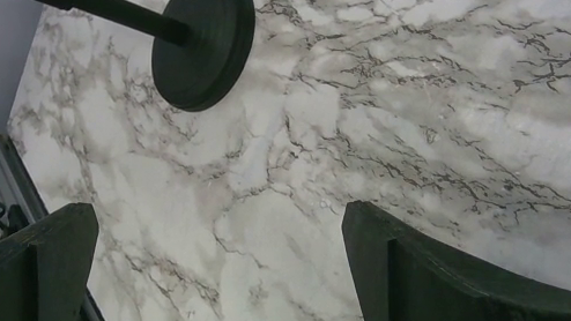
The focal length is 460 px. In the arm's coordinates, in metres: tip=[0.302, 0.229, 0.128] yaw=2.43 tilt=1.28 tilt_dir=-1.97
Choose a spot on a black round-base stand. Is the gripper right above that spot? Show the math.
Black round-base stand: at (205, 28)
Going straight down, the gripper lands at: (389, 234)
Gap right in the picture ≈ -0.117 m
Gap up in the picture ≈ 0.157 m
Picture right, in the arm's axes = (cos(yaw), sin(yaw)) = (cos(2.43), sin(2.43)) = (-0.757, 0.653)
Picture up, in the arm's axes = (-sin(yaw), cos(yaw)) = (-0.653, -0.757)
Move = gap right · picture right + gap up · picture up = -0.117 · (-0.757, 0.653) + 0.157 · (-0.653, -0.757) = (-0.014, -0.195) m
Target = tip + move = (0.302, 0.229) + (-0.014, -0.195) = (0.288, 0.034) m
Distance to move = √((-0.014)² + (-0.195)²) = 0.196 m
Lined up (within 0.02 m)? 0.196 ≥ 0.02, so no
